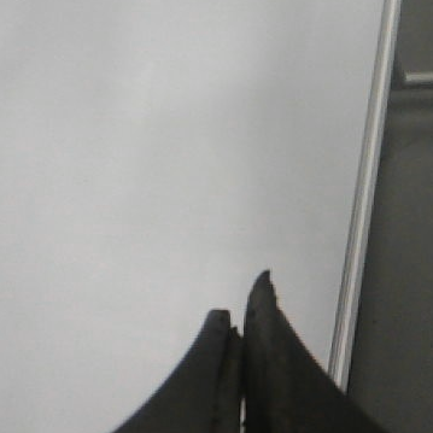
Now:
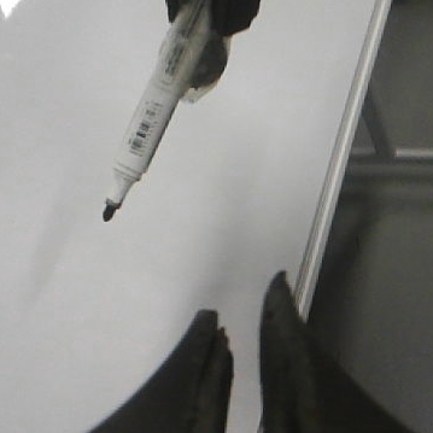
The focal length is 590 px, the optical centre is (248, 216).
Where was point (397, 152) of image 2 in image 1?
[408, 77]
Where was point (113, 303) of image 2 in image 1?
[144, 359]
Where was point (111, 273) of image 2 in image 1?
[137, 324]
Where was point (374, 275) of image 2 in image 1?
[390, 215]
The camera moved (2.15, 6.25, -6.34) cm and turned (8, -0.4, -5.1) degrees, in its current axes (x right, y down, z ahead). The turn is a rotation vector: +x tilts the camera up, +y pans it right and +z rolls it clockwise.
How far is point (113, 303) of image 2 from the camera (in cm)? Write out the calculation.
Match in image 1: (144, 359)
Lens distortion: small
Corrected for the turn = (144, 359) rotated by (-8, 0.4, 5.1) degrees = (127, 439)
Parallax in y = 439 − 303 = 136 px
Pixels from centre = 439 − 216 = 223 px
Depth = (focal length × move down − pixels from centre × move ahead) ÷ parallax = (590 × 6.25 − 223 × (-6.34)) ÷ 136 = (3687.5 − (-1413.82)) ÷ 136 = 5101.32 ÷ 136 = 37.5 cm
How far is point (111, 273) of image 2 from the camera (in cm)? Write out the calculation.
Match in image 1: (137, 324)
Lens distortion: small
Corrected for the turn = (137, 324) rotated by (-8, 0.4, 5.1) degrees = (124, 401)
Parallax in y = 401 − 273 = 128 px
Pixels from centre = 401 − 216 = 185 px
Depth = (focal length × move down − pixels from centre × move ahead) ÷ parallax = (590 × 6.25 − 185 × (-6.34)) ÷ 128 = (3687.5 − (-1172.9)) ÷ 128 = 4860.4 ÷ 128 = 38.0 cm
